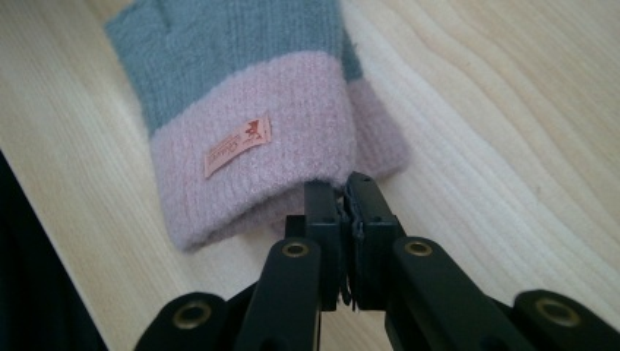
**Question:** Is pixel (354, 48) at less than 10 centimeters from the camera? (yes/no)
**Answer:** no

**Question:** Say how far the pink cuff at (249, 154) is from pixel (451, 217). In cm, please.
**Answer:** about 11.3 centimeters

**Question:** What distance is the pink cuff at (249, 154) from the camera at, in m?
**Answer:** about 0.097 meters

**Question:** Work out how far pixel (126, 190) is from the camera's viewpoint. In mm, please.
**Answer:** about 168 millimeters

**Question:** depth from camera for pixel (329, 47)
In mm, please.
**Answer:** about 132 millimeters

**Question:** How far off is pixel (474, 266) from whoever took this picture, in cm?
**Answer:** about 15.5 centimeters

